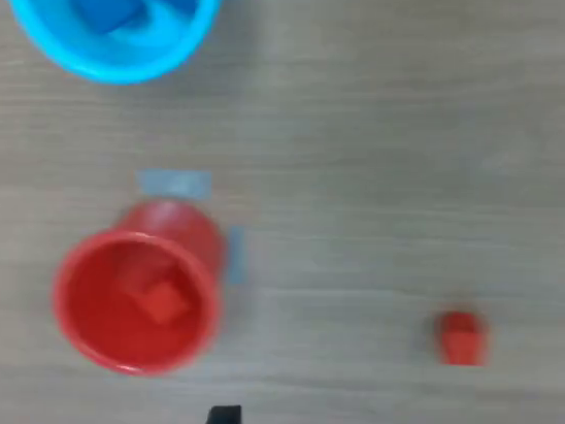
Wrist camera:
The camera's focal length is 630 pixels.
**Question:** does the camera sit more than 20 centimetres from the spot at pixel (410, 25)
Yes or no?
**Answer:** Yes

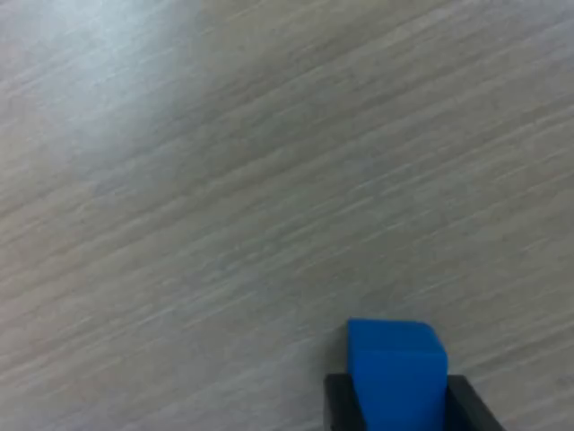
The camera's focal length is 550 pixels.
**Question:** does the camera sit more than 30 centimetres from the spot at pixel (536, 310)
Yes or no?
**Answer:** No

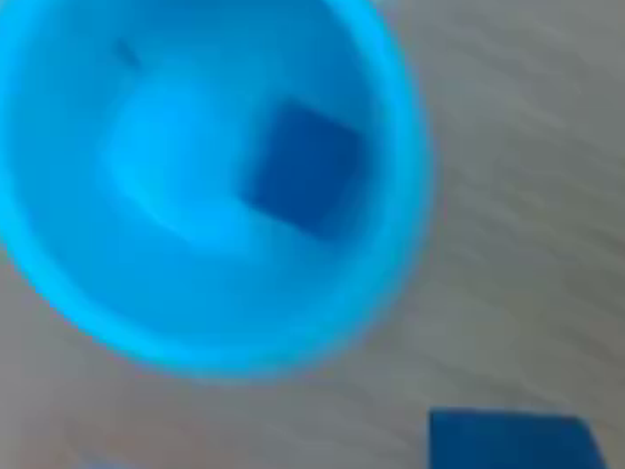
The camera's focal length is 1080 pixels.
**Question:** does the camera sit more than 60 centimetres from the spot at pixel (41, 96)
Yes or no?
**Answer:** No

